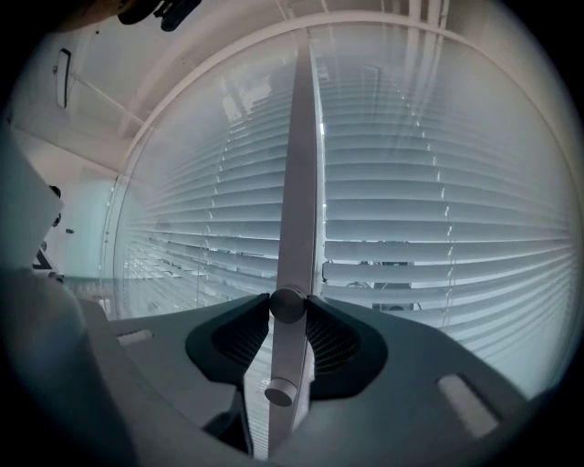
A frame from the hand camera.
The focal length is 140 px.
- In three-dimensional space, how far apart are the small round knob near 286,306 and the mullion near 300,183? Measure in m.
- 0.109 meters
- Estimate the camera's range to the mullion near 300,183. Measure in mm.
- 127 millimeters
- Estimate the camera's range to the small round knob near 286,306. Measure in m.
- 0.103 meters
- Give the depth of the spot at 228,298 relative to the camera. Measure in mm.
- 179 millimeters
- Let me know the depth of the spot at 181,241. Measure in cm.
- 24.2 centimeters
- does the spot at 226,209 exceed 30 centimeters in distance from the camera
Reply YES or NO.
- NO
